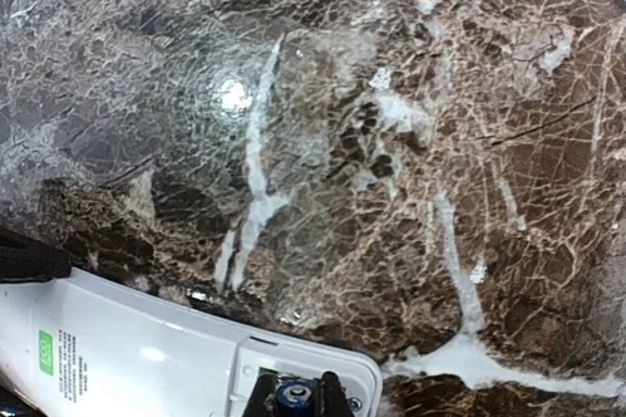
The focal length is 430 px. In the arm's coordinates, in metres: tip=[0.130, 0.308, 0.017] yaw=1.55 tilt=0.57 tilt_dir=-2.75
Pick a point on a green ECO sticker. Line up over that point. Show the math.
Green ECO sticker: pixel (47, 342)
Where the gripper would land: (297, 391)
Error right in the image ≈ -0.081 m
Error up in the image ≈ 0.000 m
Image right, in the arm's axes = (cos(yaw), sin(yaw)) = (cos(1.55), sin(1.55)) = (0.021, 1.000)
Image up, in the arm's axes = (-sin(yaw), cos(yaw)) = (-1.000, 0.021)
Move = error right · image right + error up · image up = -0.081 · (0.021, 1.000) + 0.000 · (-1.000, 0.021) = (-0.002, -0.081) m
New position = tip + move = (0.130, 0.308) + (-0.002, -0.081) = (0.128, 0.227) m
Length of the move = √((-0.002)² + (-0.081)²) = 0.081 m
Lined up before moving (within 0.02 m)? 0.081 ≥ 0.02, so no
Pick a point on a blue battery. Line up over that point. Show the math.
Blue battery: pixel (295, 395)
Where the gripper would land: (297, 391)
Error right in the image ≈ 0.003 m
Error up in the image ≈ 0.005 m
Image right, in the arm's axes = (cos(yaw), sin(yaw)) = (cos(1.55), sin(1.55)) = (0.021, 1.000)
Image up, in the arm's axes = (-sin(yaw), cos(yaw)) = (-1.000, 0.021)
Move = error right · image right + error up · image up = 0.003 · (0.021, 1.000) + 0.005 · (-1.000, 0.021) = (-0.005, 0.003) m
New position = tip + move = (0.130, 0.308) + (-0.005, 0.003) = (0.125, 0.311) m
Length of the move = √((-0.005)² + 0.003²) = 0.006 m
Lined up before moving (within 0.02 m)? 0.006 < 0.02, so yes
